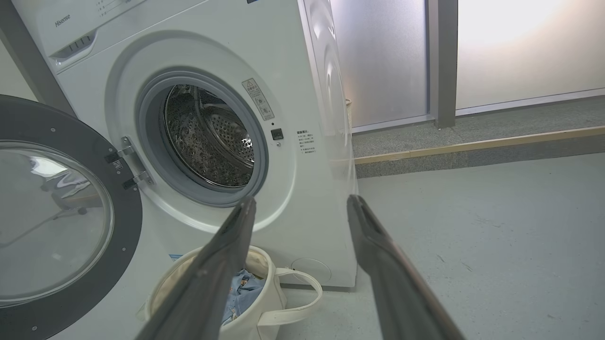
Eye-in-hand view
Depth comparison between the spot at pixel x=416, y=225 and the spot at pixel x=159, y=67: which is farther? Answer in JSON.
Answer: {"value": "spot at pixel x=416, y=225"}
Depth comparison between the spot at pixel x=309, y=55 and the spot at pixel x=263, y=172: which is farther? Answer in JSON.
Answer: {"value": "spot at pixel x=263, y=172"}
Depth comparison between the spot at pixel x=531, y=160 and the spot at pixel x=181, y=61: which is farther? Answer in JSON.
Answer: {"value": "spot at pixel x=531, y=160"}
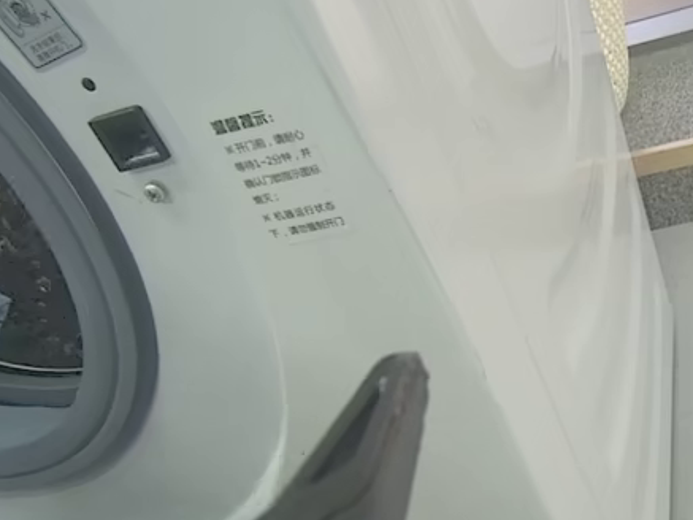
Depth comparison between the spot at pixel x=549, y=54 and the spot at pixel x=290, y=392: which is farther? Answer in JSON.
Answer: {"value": "spot at pixel x=549, y=54"}
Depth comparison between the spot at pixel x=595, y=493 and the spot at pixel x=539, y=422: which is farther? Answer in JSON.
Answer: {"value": "spot at pixel x=595, y=493"}
